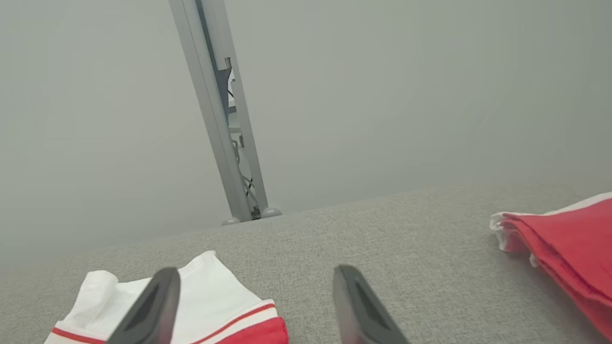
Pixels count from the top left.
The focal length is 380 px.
Operator: Pixel (495,301) and pixel (254,18): which one is nearer to the camera?
Robot: pixel (495,301)
Operator: What's the range from the camera to pixel (236,26)? (in inches) Leave out the unit.
Robot: 20.5
Operator: What is the true 3D distance from pixel (434,52) to pixel (387,7)? (in inches) Leave out the unit.
Robot: 3.7
Operator: Next, the distance between pixel (400,123) and pixel (254,18). (in inches) Leave out the unit.
Robot: 10.4
Operator: I'd like the distance from the camera to pixel (434,52). (in inches) Leave out the unit.
Robot: 22.6
Operator: Compute the depth of pixel (400,123) in camera coordinates. (in inches) Leave out the unit.
Robot: 24.1
Operator: For this image, determine the depth of pixel (387,7). (in inches) Leave out the unit.
Robot: 21.3
Operator: Please estimate how far pixel (495,301) lies from pixel (236,26). (in inches) Leave out the unit.
Robot: 17.5
